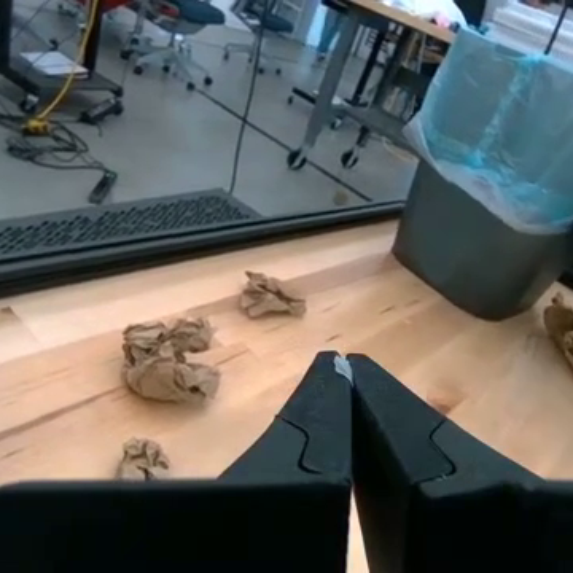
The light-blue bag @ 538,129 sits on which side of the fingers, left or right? right
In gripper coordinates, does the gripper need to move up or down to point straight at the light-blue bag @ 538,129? up
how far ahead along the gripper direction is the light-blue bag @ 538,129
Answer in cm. 28.2
